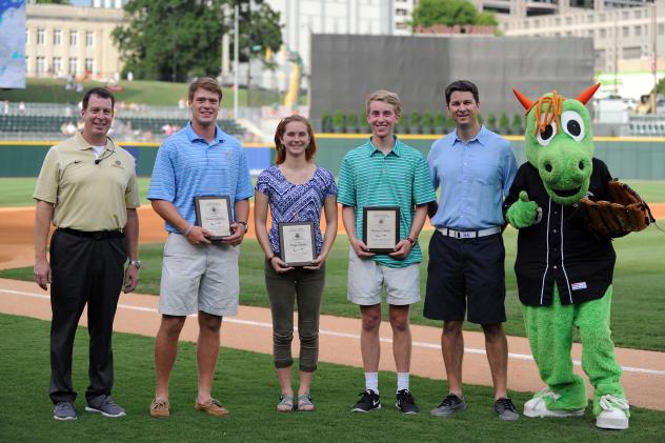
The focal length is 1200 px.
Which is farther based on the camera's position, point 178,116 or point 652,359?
point 178,116

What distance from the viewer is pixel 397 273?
24.7ft

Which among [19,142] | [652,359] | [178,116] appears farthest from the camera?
[178,116]

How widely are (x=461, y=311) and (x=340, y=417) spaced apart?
996mm

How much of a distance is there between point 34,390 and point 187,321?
3782 millimetres

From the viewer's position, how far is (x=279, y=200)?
24.6ft

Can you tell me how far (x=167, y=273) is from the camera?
7.28 m

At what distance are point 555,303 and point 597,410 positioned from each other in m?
0.68

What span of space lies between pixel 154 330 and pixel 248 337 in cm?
93

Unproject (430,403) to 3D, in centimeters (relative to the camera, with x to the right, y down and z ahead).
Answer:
(64, 119, 780)

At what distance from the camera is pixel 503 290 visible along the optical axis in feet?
24.4

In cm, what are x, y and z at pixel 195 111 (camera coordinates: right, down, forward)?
(-84, -67, 730)

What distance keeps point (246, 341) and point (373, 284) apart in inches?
131

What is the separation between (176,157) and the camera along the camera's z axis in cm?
727

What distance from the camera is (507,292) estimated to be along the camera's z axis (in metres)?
14.0

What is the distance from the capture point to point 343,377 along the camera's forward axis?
8797mm

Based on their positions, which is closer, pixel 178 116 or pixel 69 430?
pixel 69 430

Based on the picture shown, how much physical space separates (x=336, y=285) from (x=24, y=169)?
1230 inches

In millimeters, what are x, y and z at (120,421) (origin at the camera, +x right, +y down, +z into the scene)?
(-1263, 1191, 7133)

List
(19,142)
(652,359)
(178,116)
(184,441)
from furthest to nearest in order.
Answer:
(178,116), (19,142), (652,359), (184,441)

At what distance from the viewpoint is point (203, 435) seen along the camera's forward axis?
680 centimetres

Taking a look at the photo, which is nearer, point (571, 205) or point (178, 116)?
point (571, 205)

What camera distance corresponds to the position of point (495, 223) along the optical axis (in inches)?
293
